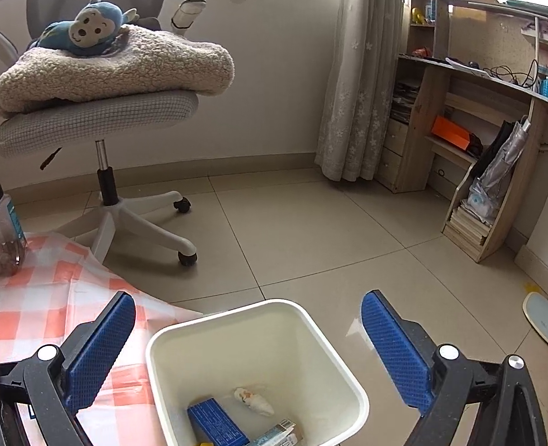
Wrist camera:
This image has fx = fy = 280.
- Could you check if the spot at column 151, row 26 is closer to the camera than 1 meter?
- yes
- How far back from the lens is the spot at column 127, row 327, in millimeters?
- It's about 96 millimeters away.
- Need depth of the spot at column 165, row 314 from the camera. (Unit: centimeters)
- Close to 39.8 centimeters.
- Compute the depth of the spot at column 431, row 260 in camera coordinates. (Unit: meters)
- Its depth is about 0.944 meters.
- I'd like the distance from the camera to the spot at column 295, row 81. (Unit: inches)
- Roughly 49.9 inches.
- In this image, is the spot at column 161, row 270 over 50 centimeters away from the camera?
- yes
